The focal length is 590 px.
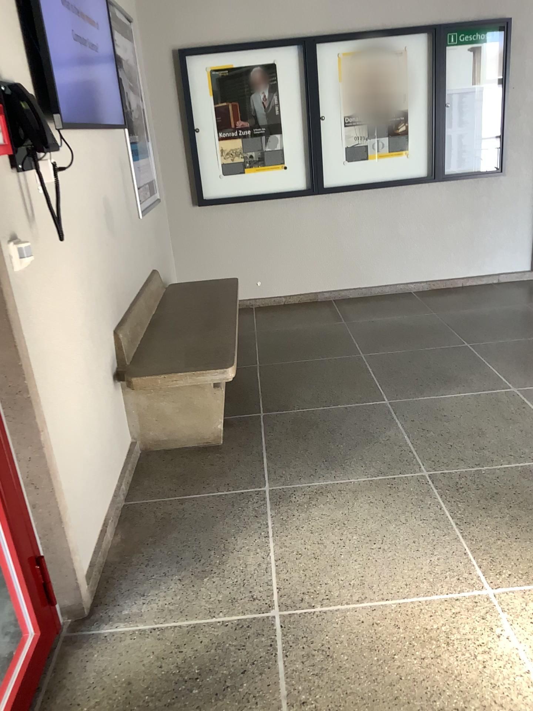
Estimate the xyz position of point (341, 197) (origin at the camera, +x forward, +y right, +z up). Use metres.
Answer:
(4.82, 0.60, 1.27)

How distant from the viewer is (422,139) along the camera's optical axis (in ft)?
15.2

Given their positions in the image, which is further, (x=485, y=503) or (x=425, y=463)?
(x=425, y=463)

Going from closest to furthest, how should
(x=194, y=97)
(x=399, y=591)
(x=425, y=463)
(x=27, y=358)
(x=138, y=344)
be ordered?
(x=27, y=358) → (x=399, y=591) → (x=425, y=463) → (x=138, y=344) → (x=194, y=97)

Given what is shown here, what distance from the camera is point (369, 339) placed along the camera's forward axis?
406 cm

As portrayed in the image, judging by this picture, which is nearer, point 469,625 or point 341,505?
point 469,625

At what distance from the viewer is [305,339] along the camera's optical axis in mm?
4160

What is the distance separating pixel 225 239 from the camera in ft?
16.0

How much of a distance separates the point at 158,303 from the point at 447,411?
1.80 meters

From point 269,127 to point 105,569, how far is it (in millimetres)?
3563

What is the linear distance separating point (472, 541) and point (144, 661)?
117cm

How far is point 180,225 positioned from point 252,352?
1.48 meters

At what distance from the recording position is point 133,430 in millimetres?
2875

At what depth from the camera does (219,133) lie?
15.0 ft

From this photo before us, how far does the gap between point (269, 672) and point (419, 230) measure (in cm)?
400

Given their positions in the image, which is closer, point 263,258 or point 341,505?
point 341,505

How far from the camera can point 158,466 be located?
9.03 feet

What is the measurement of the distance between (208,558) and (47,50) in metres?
1.88

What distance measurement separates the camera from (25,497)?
1708mm

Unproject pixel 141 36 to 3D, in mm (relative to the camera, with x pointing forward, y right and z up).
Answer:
(4301, -914, 2302)

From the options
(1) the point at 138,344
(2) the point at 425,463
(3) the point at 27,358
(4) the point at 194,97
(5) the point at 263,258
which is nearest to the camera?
(3) the point at 27,358

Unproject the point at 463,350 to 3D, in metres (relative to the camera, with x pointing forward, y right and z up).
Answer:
(3.73, 1.23, 0.02)

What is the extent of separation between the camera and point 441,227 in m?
4.92
